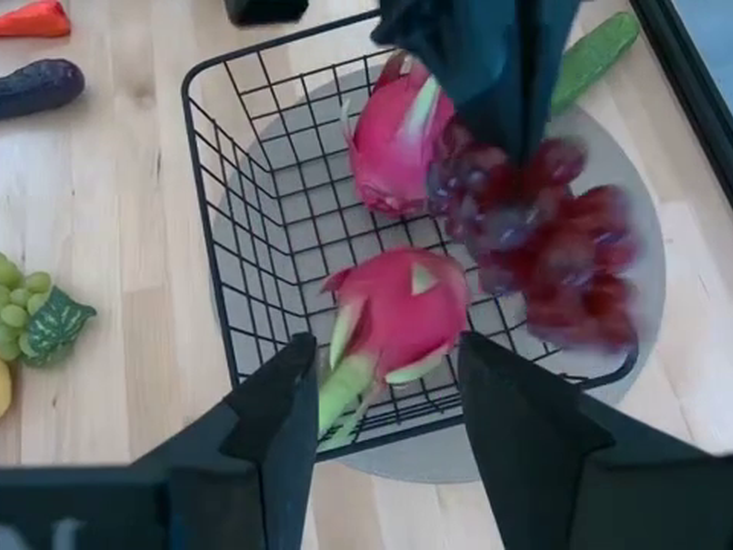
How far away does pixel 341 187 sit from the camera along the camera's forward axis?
0.447 meters

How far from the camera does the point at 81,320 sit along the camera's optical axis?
40.3 centimetres

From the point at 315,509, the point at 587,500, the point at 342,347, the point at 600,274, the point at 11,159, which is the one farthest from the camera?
the point at 11,159

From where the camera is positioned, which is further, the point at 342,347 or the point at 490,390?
the point at 342,347

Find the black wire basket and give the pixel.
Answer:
[255,199]

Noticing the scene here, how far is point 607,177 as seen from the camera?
430mm

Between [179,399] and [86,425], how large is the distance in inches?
3.20

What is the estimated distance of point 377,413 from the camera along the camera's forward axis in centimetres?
38.0

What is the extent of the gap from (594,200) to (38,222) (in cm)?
48.0

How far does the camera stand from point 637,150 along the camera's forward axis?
1.439 ft

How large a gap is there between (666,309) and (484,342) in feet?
1.191

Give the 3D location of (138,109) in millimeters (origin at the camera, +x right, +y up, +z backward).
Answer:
(-231, 168, -488)

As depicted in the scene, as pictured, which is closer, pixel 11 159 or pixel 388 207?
pixel 388 207

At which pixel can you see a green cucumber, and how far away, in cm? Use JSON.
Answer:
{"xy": [594, 55], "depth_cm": 44.0}

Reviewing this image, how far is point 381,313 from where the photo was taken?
1.023 feet

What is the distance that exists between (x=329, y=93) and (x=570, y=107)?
0.223 meters

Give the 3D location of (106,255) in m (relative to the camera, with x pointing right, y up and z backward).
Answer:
(-0.239, 0.018, -0.440)

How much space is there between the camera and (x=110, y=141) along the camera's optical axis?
47.8 cm

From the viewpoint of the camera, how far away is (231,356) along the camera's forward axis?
27.9 centimetres
